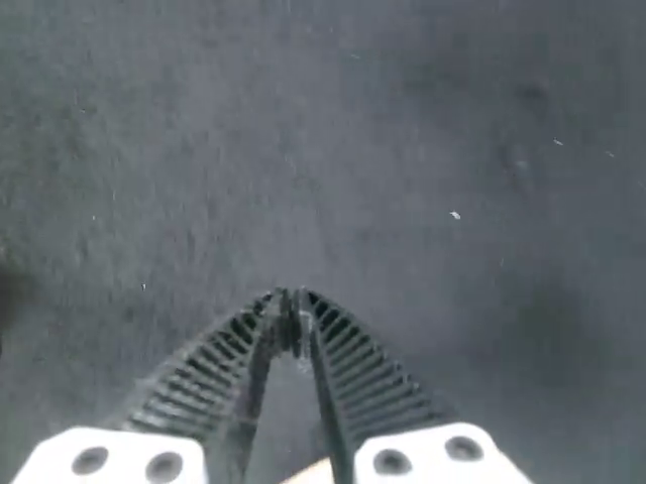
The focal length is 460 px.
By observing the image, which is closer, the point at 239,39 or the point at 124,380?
the point at 239,39

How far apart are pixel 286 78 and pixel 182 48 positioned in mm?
48

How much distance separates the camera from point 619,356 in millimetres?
221

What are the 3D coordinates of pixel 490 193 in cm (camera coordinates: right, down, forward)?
(8.0, -2.0, 21.2)

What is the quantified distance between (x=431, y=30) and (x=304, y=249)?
0.371 feet

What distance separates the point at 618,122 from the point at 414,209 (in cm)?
9.6

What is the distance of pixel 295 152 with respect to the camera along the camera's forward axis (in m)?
0.213

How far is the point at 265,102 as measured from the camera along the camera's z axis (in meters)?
0.209

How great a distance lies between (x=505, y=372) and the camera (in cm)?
22.7

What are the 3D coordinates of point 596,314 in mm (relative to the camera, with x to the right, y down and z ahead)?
(133, 37, 219)

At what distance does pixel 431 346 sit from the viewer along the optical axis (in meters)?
0.226

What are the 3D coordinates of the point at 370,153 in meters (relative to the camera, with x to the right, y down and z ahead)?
(0.025, -0.038, 0.211)

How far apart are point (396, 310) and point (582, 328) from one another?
0.089m

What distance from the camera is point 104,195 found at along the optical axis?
0.725ft

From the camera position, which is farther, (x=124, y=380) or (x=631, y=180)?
(x=124, y=380)

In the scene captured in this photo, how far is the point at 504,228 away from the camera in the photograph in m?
0.215

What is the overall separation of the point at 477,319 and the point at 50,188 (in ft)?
0.707

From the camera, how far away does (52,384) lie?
0.242 m

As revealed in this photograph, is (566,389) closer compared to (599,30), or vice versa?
(599,30)

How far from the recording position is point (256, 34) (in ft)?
0.669

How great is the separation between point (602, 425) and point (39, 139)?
307 millimetres
